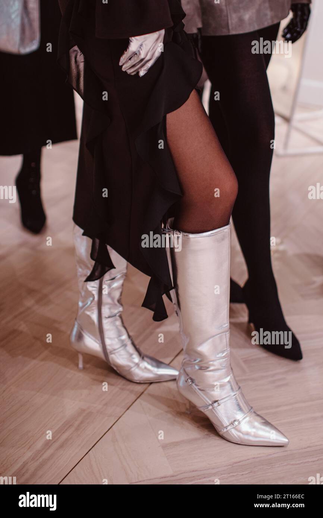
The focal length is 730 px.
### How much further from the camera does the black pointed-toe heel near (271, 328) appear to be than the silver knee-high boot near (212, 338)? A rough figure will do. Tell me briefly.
By about 0.3m.

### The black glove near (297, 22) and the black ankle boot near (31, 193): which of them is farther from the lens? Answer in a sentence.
My answer is the black ankle boot.

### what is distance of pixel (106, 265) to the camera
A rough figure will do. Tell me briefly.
About 1.5m from the camera.

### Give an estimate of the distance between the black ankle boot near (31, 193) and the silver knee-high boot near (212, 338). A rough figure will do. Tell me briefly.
roughly 1.0m

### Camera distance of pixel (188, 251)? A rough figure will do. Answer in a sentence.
Pixel (188, 251) sits about 1.4m away.

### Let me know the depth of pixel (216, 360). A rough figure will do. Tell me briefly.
1.4m or so.

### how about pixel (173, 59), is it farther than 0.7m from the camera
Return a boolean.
True

